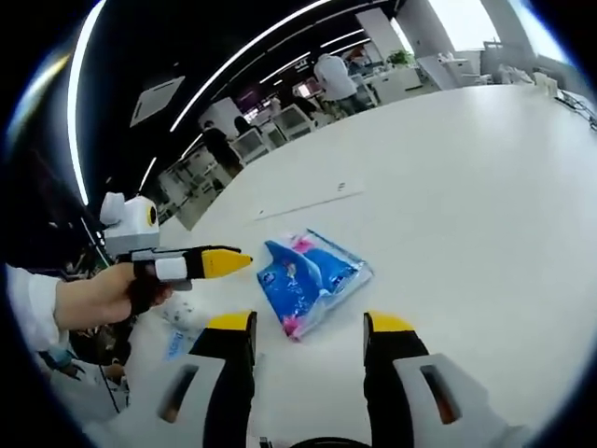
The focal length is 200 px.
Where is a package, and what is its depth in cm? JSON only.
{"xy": [312, 275], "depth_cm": 20.1}
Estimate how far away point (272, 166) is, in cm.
72.0
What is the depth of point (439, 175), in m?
0.23
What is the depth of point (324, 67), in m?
1.74
